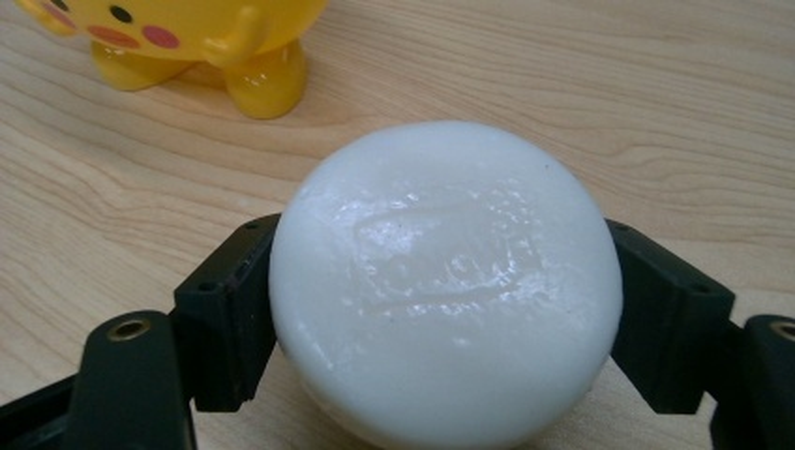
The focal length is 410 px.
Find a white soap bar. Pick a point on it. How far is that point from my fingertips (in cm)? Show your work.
Where the fingertips would meet: at (429, 248), depth: about 11.2 cm
White soap bar: at (445, 274), depth: about 6.9 cm
Ahead = object depth - fingertip depth = 6.9 - 11.2 = -4.3 cm
Right of the fingertips: about -0.1 cm
Down from the fingertips: about 0.2 cm
Distance = sqrt(ahead^2 + right^2 + down^2) = sqrt((-4.3)^2 + (-0.1)^2 + 0.2^2) = 4.3 cm
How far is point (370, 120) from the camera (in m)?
0.158
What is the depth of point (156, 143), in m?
0.154
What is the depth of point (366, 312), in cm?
6.7
